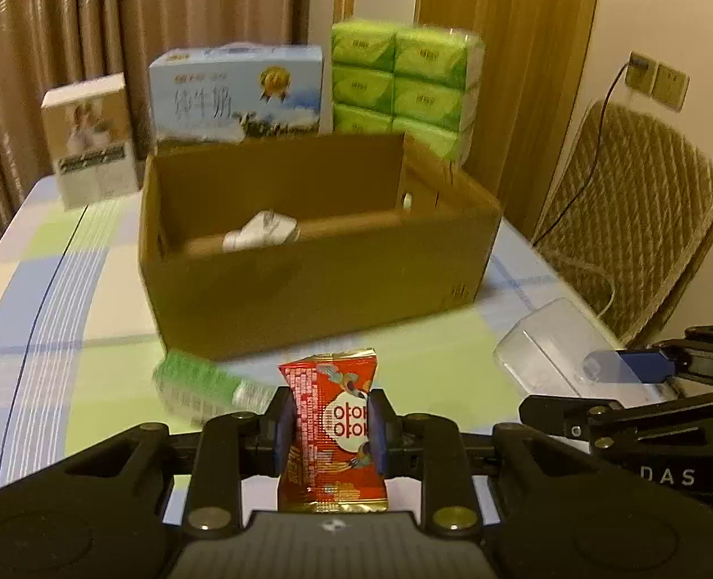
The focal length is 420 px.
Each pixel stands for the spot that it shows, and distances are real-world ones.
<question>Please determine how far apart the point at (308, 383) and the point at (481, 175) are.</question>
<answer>~93.6 cm</answer>
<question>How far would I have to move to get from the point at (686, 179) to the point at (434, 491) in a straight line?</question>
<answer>~90.3 cm</answer>
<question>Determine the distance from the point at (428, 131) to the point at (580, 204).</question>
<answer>~47.1 cm</answer>
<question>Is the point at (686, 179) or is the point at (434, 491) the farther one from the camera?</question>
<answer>the point at (686, 179)</answer>
